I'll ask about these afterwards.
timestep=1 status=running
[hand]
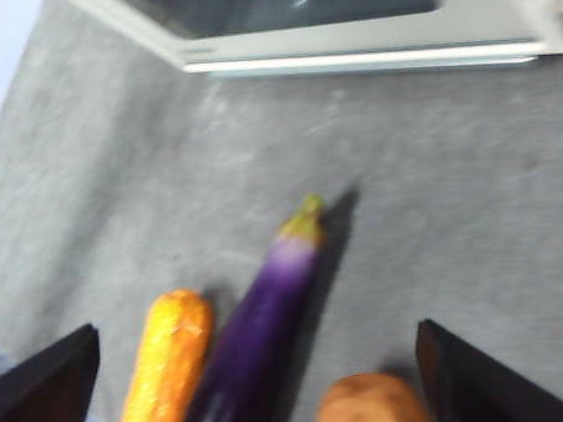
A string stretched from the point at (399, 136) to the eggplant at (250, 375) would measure 6.9 inches.
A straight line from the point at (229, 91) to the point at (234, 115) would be 1.1 inches long.
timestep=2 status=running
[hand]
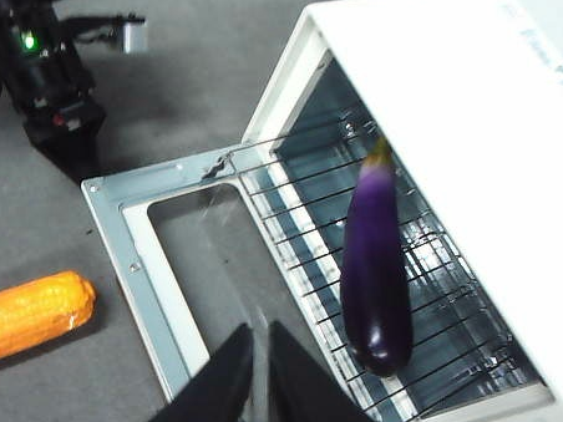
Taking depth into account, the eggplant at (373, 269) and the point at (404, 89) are 5.2 inches apart.
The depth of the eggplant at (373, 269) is 16.6 inches.
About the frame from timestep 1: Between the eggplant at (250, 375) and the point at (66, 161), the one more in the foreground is the eggplant at (250, 375).
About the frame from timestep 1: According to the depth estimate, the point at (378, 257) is 13.7 inches from the camera.
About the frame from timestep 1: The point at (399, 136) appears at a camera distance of 14.3 inches.
